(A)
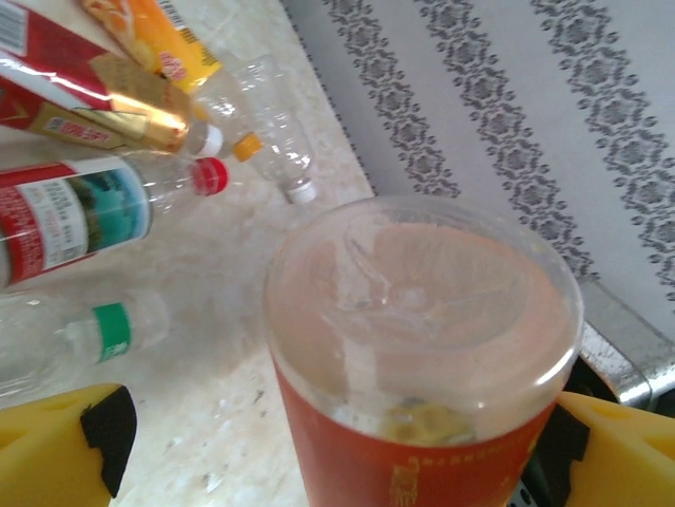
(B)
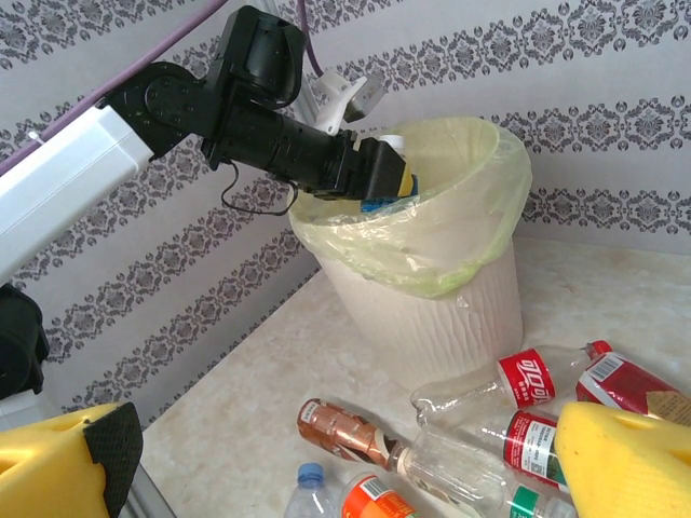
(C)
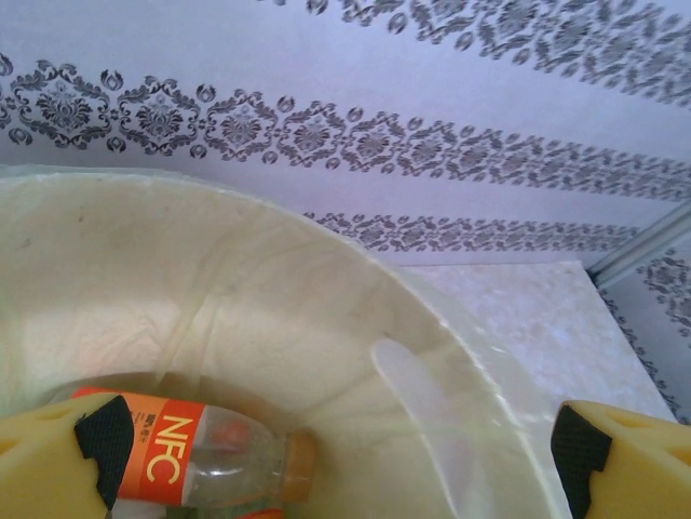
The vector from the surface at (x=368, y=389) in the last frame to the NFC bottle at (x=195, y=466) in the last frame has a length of 113 millimetres.
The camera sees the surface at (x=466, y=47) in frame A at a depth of 619 millimetres.
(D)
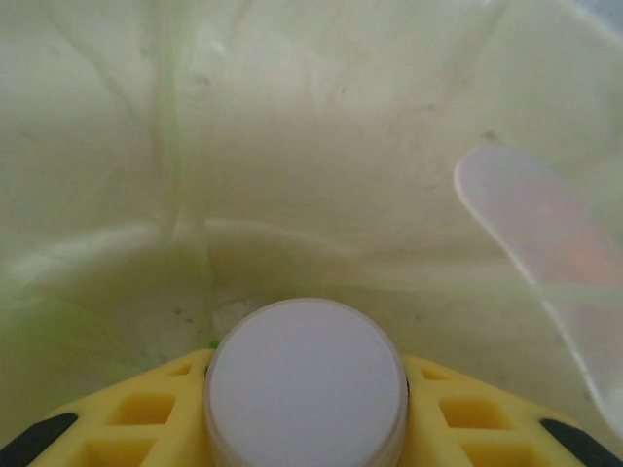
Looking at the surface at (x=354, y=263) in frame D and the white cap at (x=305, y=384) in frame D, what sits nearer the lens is the white cap at (x=305, y=384) in frame D.
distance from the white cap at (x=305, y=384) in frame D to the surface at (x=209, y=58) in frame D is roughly 82 millimetres
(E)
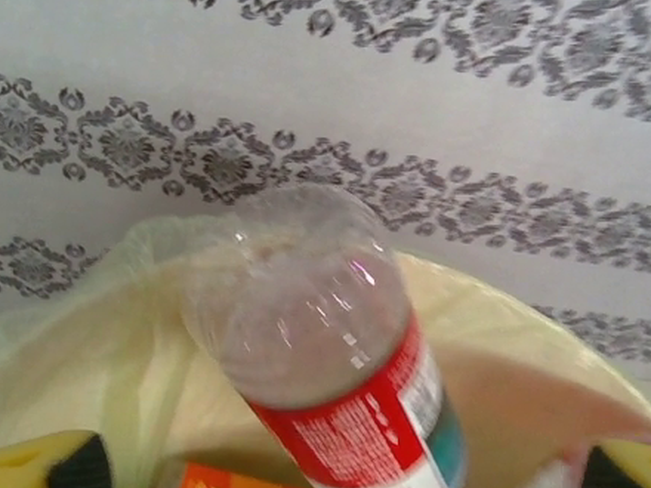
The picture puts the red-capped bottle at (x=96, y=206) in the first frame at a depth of 246 millimetres.
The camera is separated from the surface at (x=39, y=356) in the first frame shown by 250 millimetres.
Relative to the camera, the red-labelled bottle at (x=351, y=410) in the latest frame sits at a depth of 165 millimetres.
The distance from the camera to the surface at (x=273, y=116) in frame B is 382 millimetres.
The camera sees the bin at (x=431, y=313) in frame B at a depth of 476 millimetres.
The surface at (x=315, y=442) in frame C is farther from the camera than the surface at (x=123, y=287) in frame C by 65 millimetres.
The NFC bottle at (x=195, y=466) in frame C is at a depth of 241 millimetres.
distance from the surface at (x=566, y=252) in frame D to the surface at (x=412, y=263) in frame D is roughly 48 millimetres
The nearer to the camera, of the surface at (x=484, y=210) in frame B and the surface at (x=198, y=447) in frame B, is the surface at (x=484, y=210) in frame B.
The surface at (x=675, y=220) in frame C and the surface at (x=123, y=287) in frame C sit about 790 millimetres from each other.
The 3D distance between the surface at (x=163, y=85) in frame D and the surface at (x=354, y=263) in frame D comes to 92 millimetres.
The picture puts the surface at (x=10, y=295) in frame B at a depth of 377 millimetres.
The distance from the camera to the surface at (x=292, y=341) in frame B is 798 millimetres.
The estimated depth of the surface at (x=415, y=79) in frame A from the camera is 669 millimetres.
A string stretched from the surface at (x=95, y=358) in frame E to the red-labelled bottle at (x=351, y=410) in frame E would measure 77 millimetres.
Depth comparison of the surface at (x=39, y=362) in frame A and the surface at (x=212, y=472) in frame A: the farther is the surface at (x=212, y=472) in frame A.
